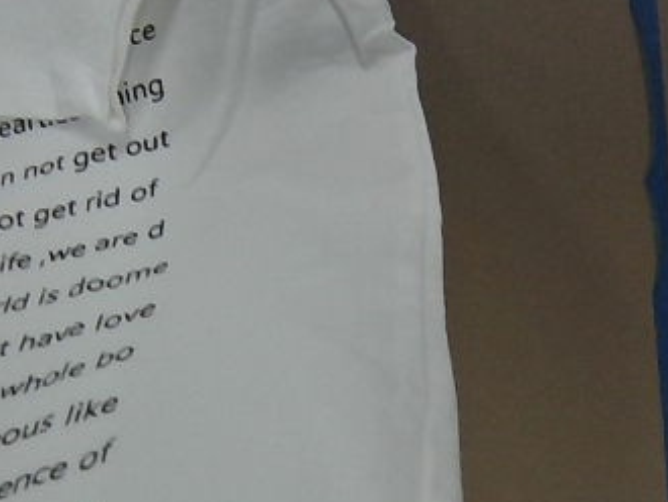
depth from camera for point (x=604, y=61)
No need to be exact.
36 centimeters
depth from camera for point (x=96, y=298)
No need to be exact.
31 centimeters
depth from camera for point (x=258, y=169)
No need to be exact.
32 centimeters
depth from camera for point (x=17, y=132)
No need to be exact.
33 centimeters
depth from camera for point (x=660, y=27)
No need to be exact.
35 centimeters
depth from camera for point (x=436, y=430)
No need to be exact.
25 centimeters
